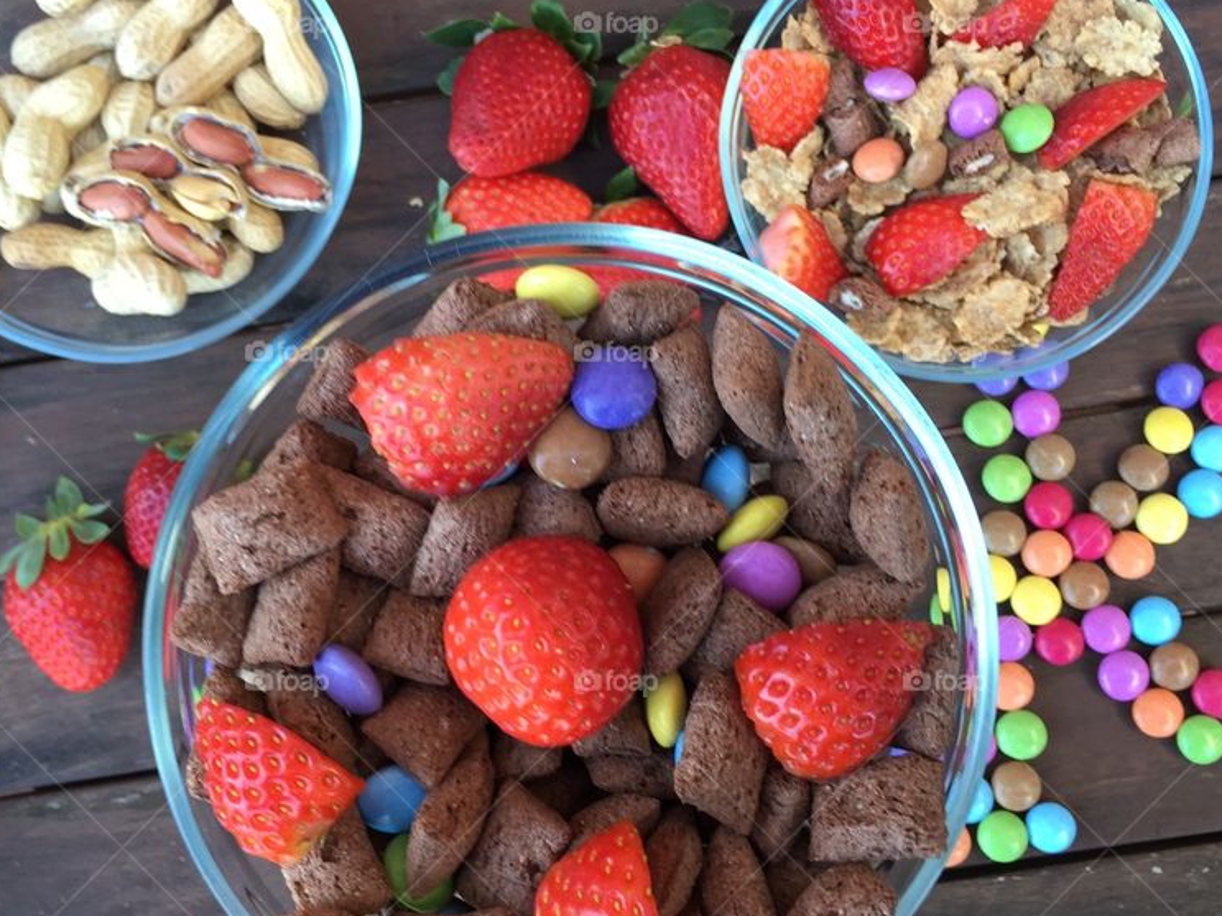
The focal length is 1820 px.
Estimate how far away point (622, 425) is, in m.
0.420
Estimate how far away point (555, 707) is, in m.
0.402
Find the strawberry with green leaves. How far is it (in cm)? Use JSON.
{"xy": [678, 115], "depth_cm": 49.5}
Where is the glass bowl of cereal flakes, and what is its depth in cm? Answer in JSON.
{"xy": [967, 137], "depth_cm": 48.4}
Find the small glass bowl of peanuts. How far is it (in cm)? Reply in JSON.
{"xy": [124, 124], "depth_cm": 49.0}
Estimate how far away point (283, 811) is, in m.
0.402
